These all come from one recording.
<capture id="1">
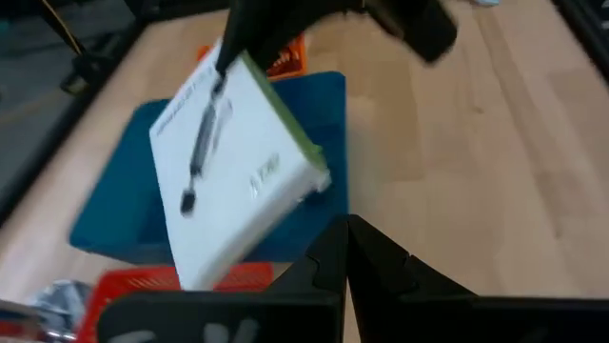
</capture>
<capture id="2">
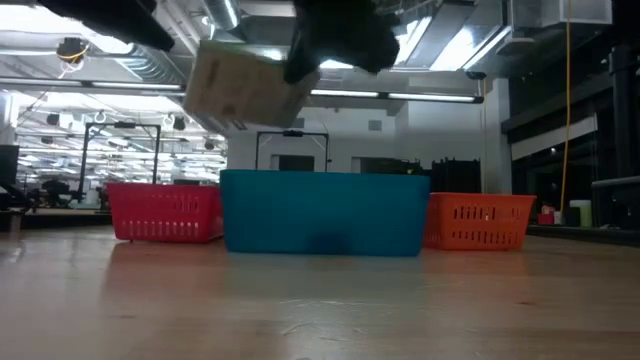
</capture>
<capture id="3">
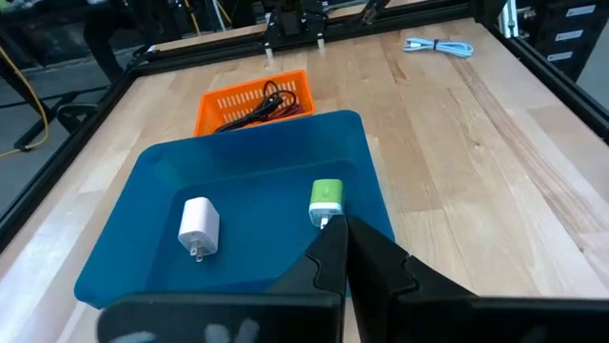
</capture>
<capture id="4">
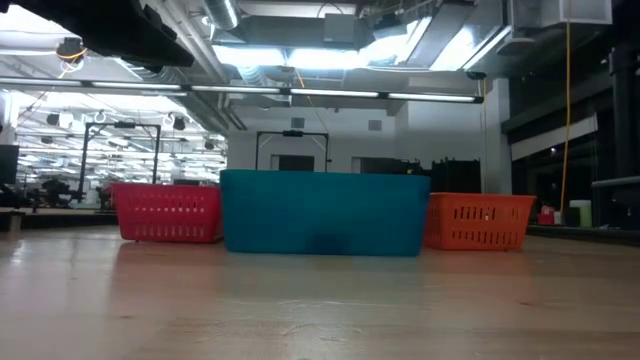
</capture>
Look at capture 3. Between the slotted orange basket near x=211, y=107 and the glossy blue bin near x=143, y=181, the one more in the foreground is the glossy blue bin.
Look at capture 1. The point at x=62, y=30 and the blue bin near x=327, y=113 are 3103 millimetres apart.
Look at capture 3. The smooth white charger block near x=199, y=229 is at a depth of 291 millimetres.
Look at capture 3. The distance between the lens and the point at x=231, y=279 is 295 millimetres.
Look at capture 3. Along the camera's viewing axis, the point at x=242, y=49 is 647 millimetres out.
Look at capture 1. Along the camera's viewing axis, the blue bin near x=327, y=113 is 358 millimetres out.
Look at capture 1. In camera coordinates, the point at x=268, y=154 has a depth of 156 millimetres.
